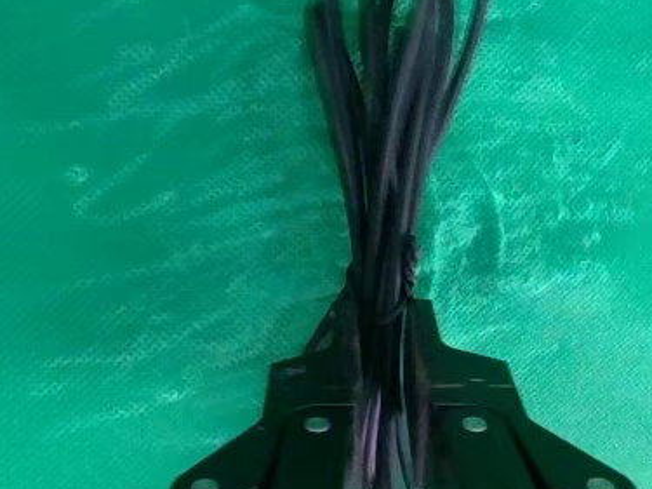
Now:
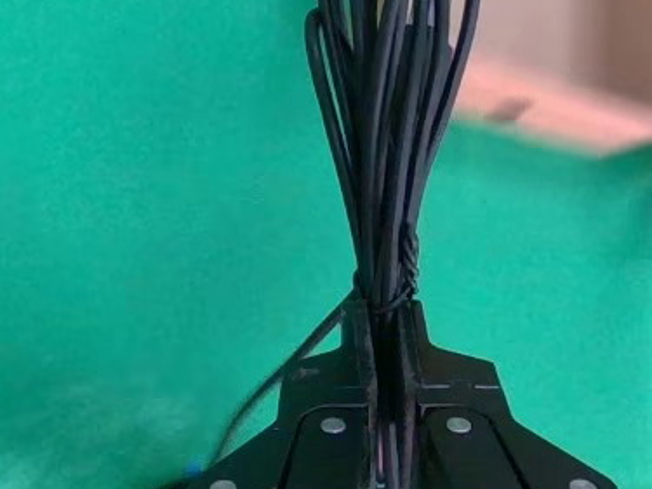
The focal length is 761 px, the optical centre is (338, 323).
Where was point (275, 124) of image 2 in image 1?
out of view
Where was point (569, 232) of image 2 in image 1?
out of view
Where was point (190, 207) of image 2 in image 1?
out of view
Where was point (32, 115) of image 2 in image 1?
out of view
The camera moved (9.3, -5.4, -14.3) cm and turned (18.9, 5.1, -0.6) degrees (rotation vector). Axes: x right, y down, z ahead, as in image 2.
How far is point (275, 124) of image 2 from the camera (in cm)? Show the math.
Same point in image 1: out of view, so can't triangulate
Depth ~ 37.7 cm
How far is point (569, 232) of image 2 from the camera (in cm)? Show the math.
Same point in image 1: out of view, so can't triangulate
Depth ~ 45.0 cm
